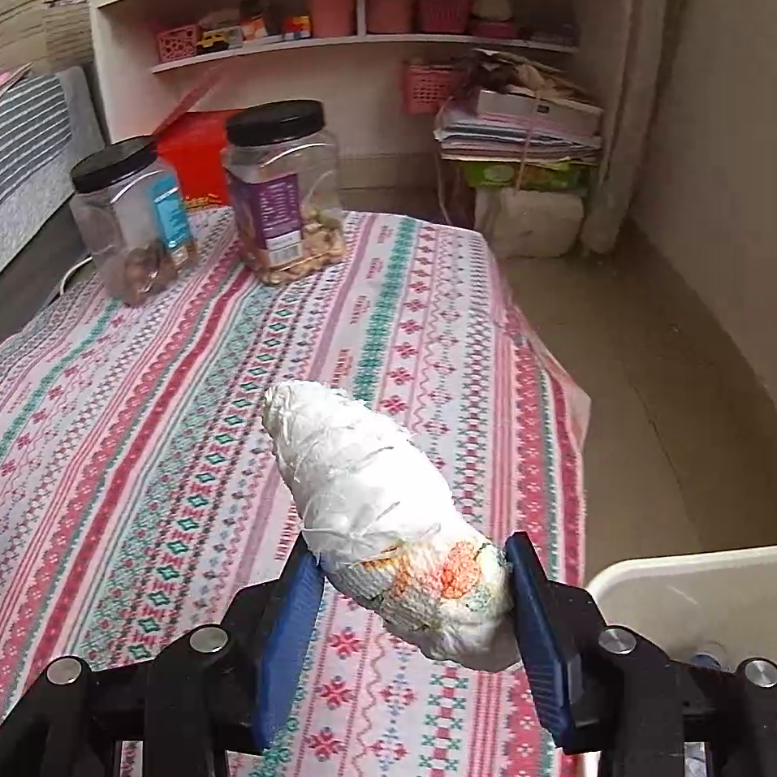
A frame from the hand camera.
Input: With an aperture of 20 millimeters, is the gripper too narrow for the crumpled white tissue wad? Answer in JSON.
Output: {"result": true}
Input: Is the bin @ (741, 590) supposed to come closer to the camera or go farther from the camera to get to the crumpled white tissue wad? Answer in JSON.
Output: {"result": "closer"}
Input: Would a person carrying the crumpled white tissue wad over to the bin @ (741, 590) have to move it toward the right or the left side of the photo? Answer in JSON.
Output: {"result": "right"}
